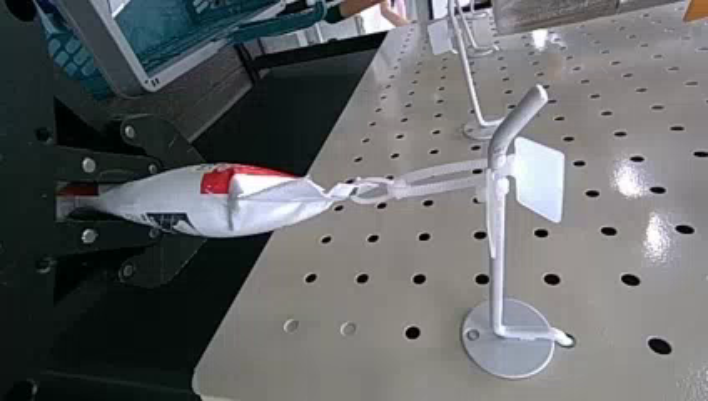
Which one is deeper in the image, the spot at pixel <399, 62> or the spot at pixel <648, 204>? spot at pixel <399, 62>
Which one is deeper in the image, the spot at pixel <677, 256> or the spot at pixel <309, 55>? spot at pixel <309, 55>
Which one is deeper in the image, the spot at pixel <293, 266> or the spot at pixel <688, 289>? spot at pixel <293, 266>
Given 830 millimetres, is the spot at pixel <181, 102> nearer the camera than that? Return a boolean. true
